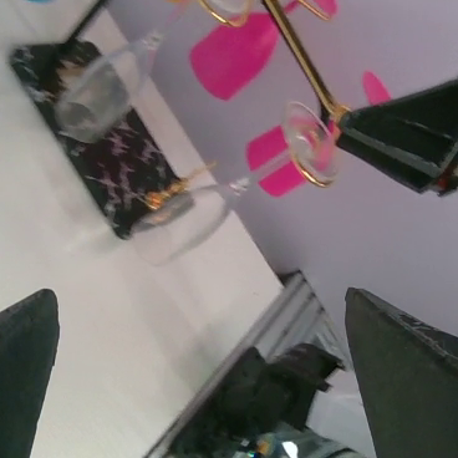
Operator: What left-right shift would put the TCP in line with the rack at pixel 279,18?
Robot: 7.3 centimetres to the right.
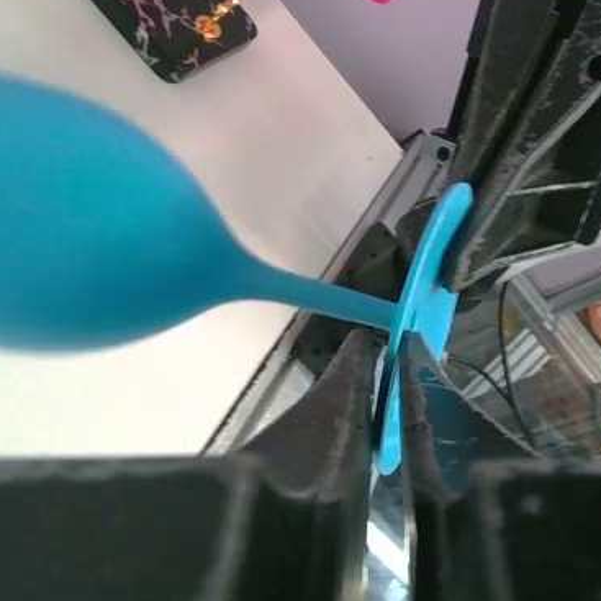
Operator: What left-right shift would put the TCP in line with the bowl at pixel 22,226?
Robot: 8.4 centimetres to the left.
